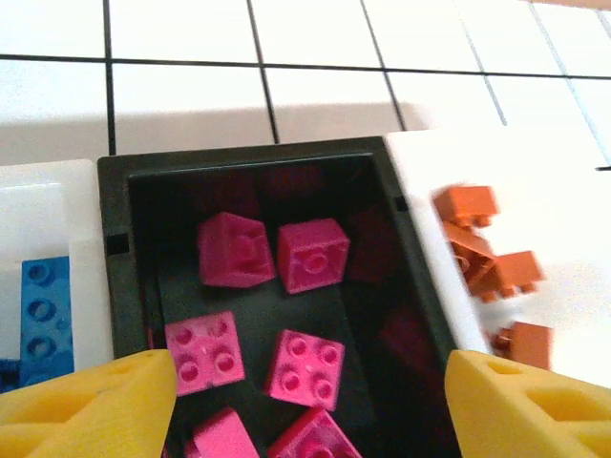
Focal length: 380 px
In this picture, how far from the camera is the blue brick located at (43,305)? I need it in cm.
Answer:
16.4 centimeters
Compare the depth of the spot at (92,279) and the black tray located at (239,155). Which is farther?
Answer:
the black tray located at (239,155)
Camera-wise, the spot at (473,299) or the spot at (427,410), which is closer?
Answer:
the spot at (427,410)
Relative to the spot at (351,152), how far back does the spot at (484,92) sit? I need it in cm.
Answer:
15.7 centimeters
Distance from the blue brick located at (43,305) to the spot at (473,299)? I need it in cm.
Answer:
23.7 centimeters
how far apart the black tray located at (239,155) and the spot at (92,279)
I need it in cm.
Answer:
6.9 centimeters
